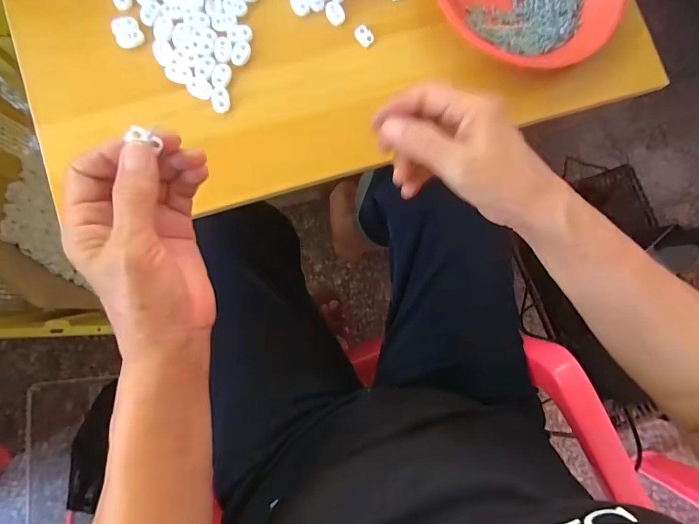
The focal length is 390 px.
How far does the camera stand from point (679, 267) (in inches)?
37.45

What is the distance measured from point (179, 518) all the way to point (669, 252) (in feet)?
3.808

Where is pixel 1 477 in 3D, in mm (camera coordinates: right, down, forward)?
(-691, 427, 778)

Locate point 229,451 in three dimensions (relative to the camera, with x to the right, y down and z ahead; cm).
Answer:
(-13.4, 21.2, 43.8)

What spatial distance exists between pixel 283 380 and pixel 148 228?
0.316 meters

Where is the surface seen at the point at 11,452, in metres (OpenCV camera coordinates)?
(-0.699, 0.394, 0.810)

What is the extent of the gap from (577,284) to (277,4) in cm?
36.1

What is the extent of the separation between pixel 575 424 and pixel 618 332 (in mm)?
152

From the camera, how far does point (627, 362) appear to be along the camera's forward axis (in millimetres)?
308

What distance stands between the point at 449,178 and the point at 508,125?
2.03 inches

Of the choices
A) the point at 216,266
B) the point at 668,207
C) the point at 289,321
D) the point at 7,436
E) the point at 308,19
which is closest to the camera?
the point at 308,19

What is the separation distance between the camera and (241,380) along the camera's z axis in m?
0.456

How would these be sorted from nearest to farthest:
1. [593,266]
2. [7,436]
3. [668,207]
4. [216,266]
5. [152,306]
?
[152,306]
[593,266]
[216,266]
[7,436]
[668,207]

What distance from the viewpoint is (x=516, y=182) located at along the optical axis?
262 mm

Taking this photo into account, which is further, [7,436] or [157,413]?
[7,436]

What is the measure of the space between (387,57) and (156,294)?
30.6cm

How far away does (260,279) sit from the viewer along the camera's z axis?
0.497m

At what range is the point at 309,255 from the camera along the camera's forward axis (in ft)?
2.912

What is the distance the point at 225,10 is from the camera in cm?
36.0

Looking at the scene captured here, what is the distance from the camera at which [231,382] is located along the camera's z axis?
0.453 m

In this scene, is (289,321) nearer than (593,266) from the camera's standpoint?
No

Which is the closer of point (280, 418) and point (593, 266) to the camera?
point (593, 266)

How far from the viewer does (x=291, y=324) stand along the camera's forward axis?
1.685 feet
